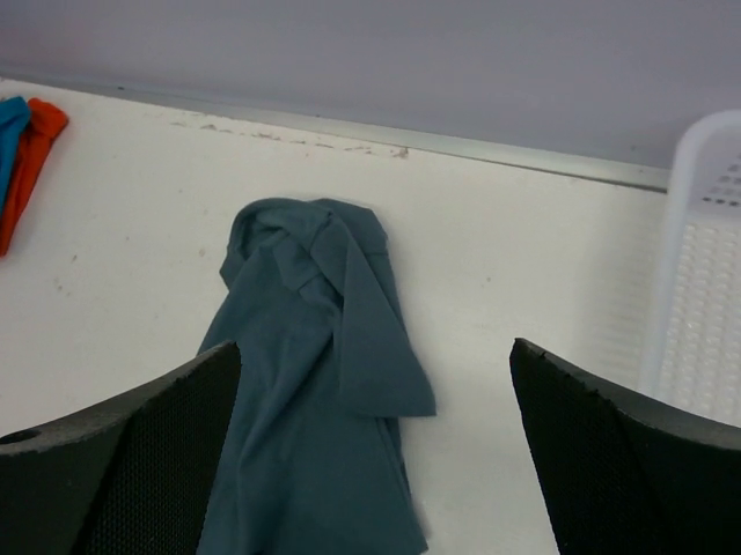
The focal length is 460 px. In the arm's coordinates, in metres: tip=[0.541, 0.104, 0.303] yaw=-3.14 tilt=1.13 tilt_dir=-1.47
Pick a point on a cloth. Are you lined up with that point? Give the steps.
Cloth: at (309, 482)
Spot straight below the gripper: (436, 377)
Error right in the picture ≈ -0.111 m
Error up in the picture ≈ -0.092 m
Picture right, in the arm's axes = (cos(yaw), sin(yaw)) = (cos(-3.14), sin(-3.14)) = (-1.000, -0.002)
Picture up, in the arm's axes = (-sin(yaw), cos(yaw)) = (0.002, -1.000)
Move = error right × picture right + error up × picture up = -0.111 × (-1.000, -0.002) + (-0.092) × (0.002, -1.000) = (0.111, 0.092) m
Target = tip + move = (0.541, 0.104) + (0.111, 0.092) = (0.652, 0.196) m
Length of the move = √(0.111² + 0.092²) = 0.144 m
Lined up (within 0.02 m)? 0.144 ≥ 0.02, so no
